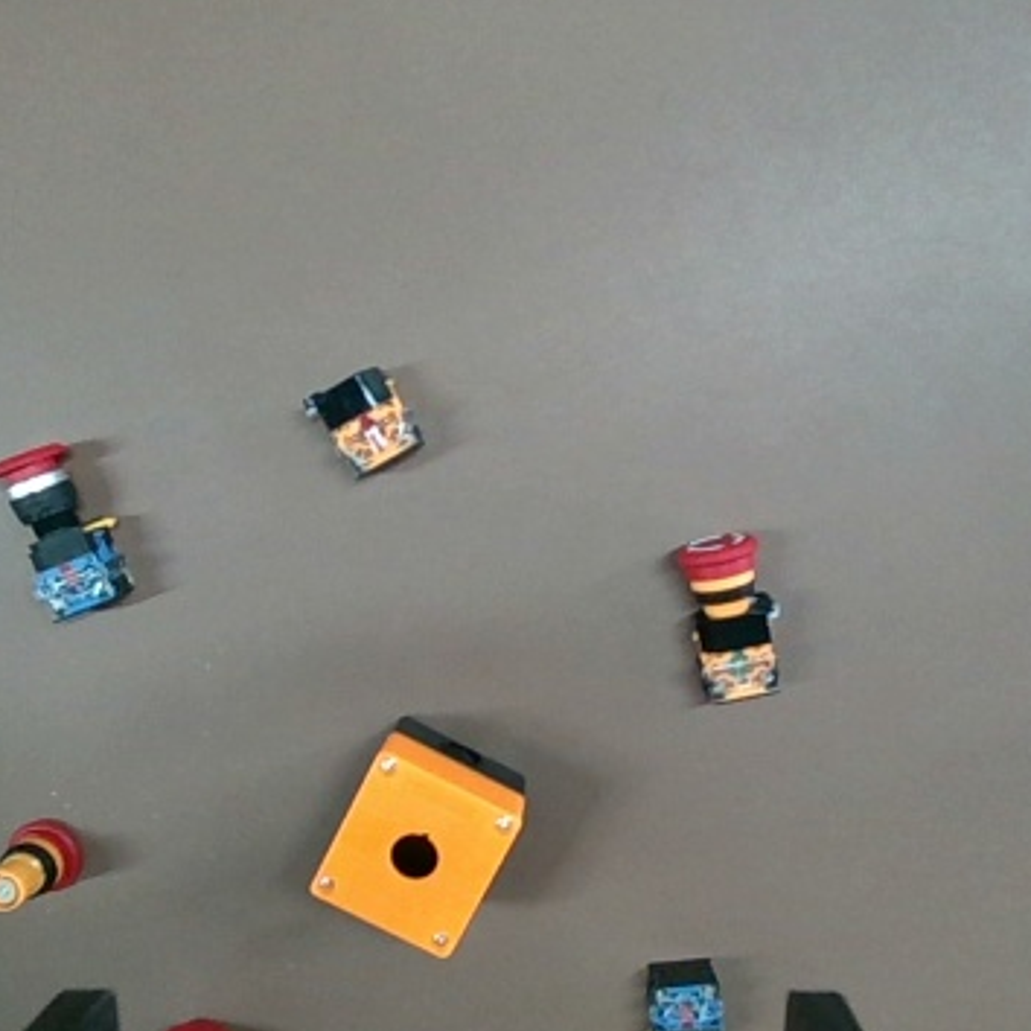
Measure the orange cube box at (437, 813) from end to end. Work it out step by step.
Actual size ≈ 9.3 cm
Edges: (378, 929), (470, 750)
Size in pixels = sqrt((470 - 378)^2 + (929 - 750)^2) = 201 px
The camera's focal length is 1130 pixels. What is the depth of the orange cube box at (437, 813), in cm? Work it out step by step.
Depth = focal length * actual size / size in pixels = 1130 * 9.3 / 201 = 52.3 cm
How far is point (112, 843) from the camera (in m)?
0.581
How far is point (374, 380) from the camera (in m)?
0.505
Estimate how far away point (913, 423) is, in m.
0.529
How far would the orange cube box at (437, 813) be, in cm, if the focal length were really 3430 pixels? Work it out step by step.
Depth = focal length * actual size / size in pixels = 3430 * 9.3 / 201 = 158.7 cm
